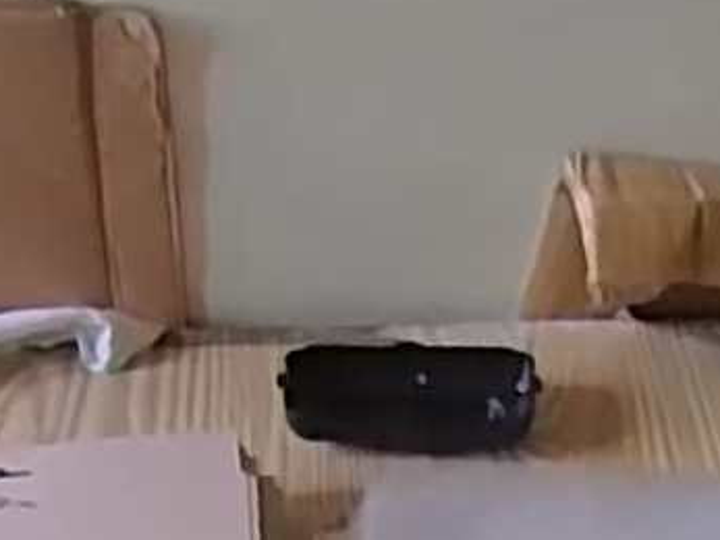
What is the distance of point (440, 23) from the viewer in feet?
2.628

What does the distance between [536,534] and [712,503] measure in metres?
0.077

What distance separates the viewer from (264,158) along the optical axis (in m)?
0.833

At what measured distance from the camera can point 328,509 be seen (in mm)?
636

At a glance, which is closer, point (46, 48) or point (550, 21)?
point (46, 48)

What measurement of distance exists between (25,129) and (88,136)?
1.14 inches

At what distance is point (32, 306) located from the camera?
29.19 inches

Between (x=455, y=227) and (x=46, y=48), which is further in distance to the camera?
(x=455, y=227)

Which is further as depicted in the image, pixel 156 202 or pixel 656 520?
pixel 156 202

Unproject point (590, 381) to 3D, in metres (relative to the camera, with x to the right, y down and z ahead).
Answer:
(0.106, 0.051, 0.705)

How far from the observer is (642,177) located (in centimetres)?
69.9

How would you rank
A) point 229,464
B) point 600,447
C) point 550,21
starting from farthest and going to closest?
point 550,21, point 600,447, point 229,464

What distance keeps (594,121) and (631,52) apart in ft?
0.129

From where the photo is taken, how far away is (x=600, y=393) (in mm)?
699

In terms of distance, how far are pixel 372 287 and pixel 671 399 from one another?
0.202 meters

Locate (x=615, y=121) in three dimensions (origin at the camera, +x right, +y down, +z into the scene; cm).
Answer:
(12.9, -7.5, 79.1)

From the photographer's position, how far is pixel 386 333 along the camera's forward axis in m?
0.751

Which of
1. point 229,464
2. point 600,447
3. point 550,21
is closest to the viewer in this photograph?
point 229,464

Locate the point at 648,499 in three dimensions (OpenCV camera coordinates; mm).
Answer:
(121, 97, 644)

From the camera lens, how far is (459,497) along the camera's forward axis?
641 millimetres

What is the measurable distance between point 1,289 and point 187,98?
14.0cm

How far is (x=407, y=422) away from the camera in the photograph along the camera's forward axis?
2.215 feet

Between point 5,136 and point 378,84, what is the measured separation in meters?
0.212
